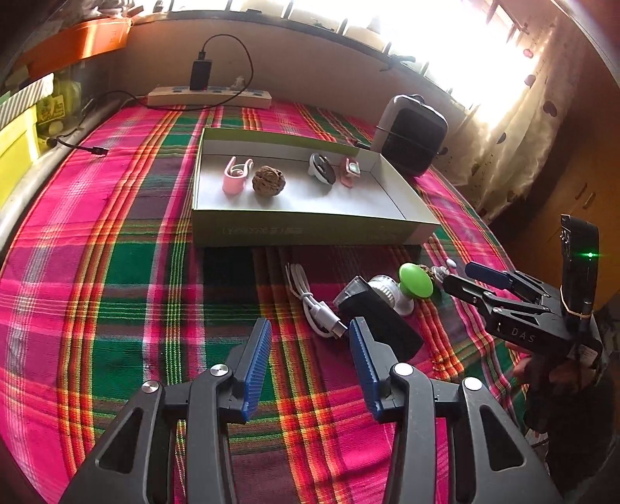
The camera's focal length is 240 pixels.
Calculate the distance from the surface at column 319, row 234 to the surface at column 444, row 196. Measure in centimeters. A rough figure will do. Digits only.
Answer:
36
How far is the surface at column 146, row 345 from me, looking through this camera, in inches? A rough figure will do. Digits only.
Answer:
4
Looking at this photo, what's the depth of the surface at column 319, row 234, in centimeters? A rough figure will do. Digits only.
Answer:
19
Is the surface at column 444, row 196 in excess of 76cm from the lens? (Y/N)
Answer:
N
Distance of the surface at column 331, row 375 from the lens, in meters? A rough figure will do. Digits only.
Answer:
0.14
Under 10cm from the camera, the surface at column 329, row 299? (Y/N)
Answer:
N
